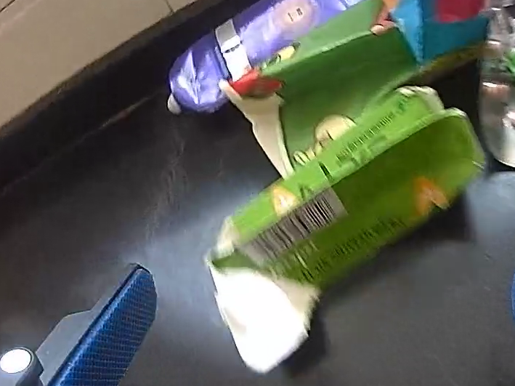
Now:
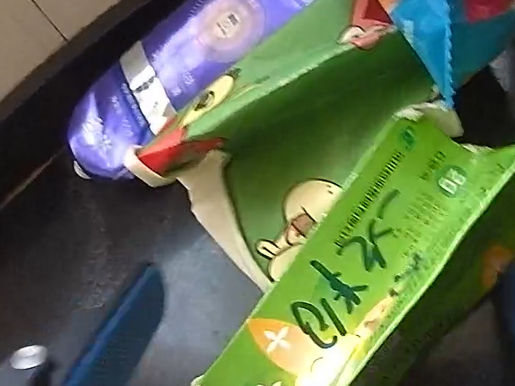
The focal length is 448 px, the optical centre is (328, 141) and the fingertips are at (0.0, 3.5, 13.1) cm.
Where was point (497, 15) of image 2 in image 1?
[461, 22]
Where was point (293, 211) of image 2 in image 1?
[320, 133]
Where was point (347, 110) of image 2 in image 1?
[364, 78]
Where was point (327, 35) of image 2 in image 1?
[359, 27]
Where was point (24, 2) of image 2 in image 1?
out of view
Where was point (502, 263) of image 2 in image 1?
[434, 195]
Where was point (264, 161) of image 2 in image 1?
[306, 104]
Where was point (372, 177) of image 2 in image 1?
[371, 124]
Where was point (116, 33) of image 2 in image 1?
[213, 11]
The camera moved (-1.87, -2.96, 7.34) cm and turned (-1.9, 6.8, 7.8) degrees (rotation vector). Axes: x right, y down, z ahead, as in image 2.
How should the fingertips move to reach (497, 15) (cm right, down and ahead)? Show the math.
Same point in image 1: (461, 22)
Lens distortion: large, but it has little effect on this depth
With the camera's turn undone = (461, 22) rotated by (1.9, -6.8, -7.8) degrees = (388, -4)
Parallax in x = 388 - 497 = -109 px
Pixels from centre = 388 - 328 = 60 px
Depth = (focal length * move right - pixels from centre * move ahead) / parallax = (448 * (-1.87) - 60 * 7.34) / (-109) = (-837.76 - 440.4) / (-109) = -1278.16 / (-109) = 11.7 cm
Right of the camera: about 4.8 cm
Down from the camera: about -3.6 cm
From the fingertips = (right, down, depth) - fingertips = (4.8, -3.6, 11.7) - (0.0, 3.5, 13.1) = (4.8, -7.1, -1.4) cm
Is that point where the fingertips would close? no
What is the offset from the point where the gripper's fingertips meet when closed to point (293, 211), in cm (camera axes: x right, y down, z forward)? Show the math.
Same point in image 1: (320, 133)
Lens distortion: small
With the camera's turn undone = (320, 133) rotated by (1.9, -6.8, -7.8) degrees = (265, 123)
Parallax in y = 123 - 211 = -88 px
Pixels from centre = 123 - 141 = -18 px
Depth = (focal length * move down - pixels from centre * move ahead) / parallax = (448 * (-2.96) - (-18) * 7.34) / (-88) = (-1326.08 - (-132.12)) / (-88) = -1193.96 / (-88) = 13.6 cm
Right of the camera = (x - centre x) * depth / focal length = (293 - 328) * 13.6 / 448 = -1.1 cm
Down from the camera = (y - centre y) * depth / focal length = (211 - 141) * 13.6 / 448 = 2.1 cm
From the fingertips = (right, down, depth) - fingertips = (-1.1, 2.1, 13.6) - (0.0, 3.5, 13.1) = (-1.1, -1.4, 0.5) cm
Is that point where the fingertips would close? maybe
